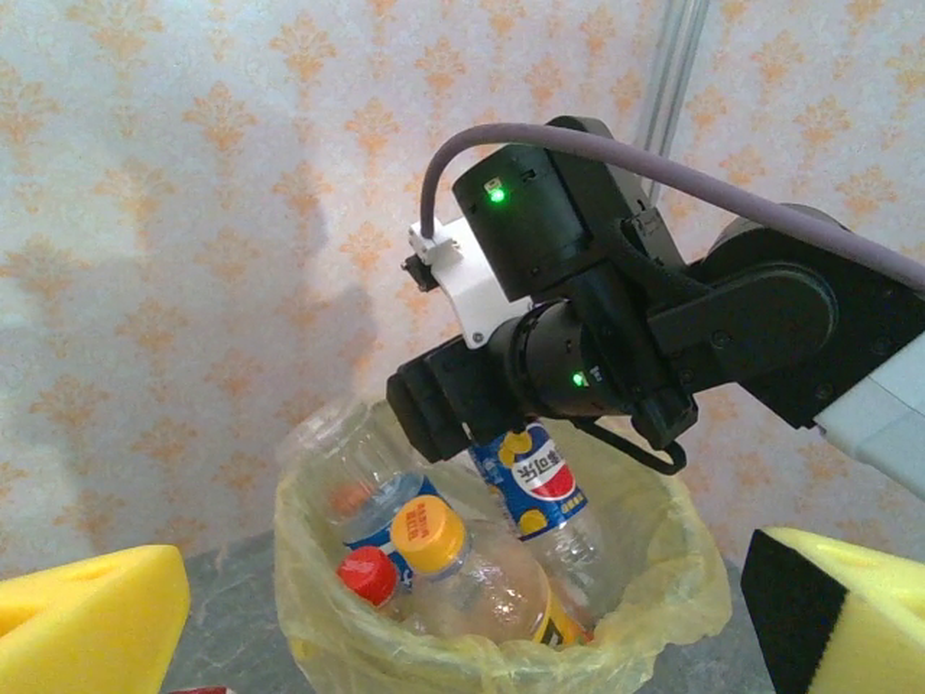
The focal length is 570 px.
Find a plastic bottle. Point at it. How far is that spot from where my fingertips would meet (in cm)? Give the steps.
Where the fingertips would meet: at (462, 558), depth ≈ 9.4 cm
Plastic bottle: at (480, 584), depth ≈ 27.3 cm
Ahead = object depth − fingertip depth = 27.3 − 9.4 = 17.9 cm
Right of the fingertips ≈ 1.1 cm
Down from the fingertips ≈ 7.9 cm
Total distance = √(ahead² + right² + down²) = √(17.9² + 1.1² + 7.9²) = 19.6 cm
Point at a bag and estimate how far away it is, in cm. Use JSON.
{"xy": [351, 651], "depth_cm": 28.1}
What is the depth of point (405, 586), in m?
0.30
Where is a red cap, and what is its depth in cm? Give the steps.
Location: (367, 571)
Edges: (349, 553), (391, 595)
Size in the image = √((391 − 349)² + (595 − 553)²) = 59 px
Actual size ≈ 3.1 cm
Depth = focal length × actual size ÷ size in the image = 570 × 3.1 ÷ 59 = 29.9 cm
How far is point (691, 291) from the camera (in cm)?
20.1
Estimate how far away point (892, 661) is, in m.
0.06
